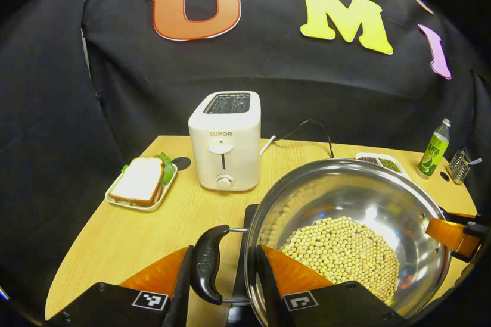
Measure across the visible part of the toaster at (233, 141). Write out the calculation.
Real size: about 10.7 cm
Opposite edges: (191, 141), (260, 141)
Size in the image = 260 - 191 = 69 px
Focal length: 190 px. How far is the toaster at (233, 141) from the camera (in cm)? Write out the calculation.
Distance from the camera = focal length * real size / size in the image = 190 * 10.7 / 69 = 29.5 cm
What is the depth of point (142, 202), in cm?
28.8
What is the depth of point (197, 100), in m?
0.548
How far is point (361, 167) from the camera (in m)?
0.210
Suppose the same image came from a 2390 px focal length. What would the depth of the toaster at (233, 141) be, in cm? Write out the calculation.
Distance from the camera = focal length * real size / size in the image = 2390 * 10.7 / 69 = 370.6 cm
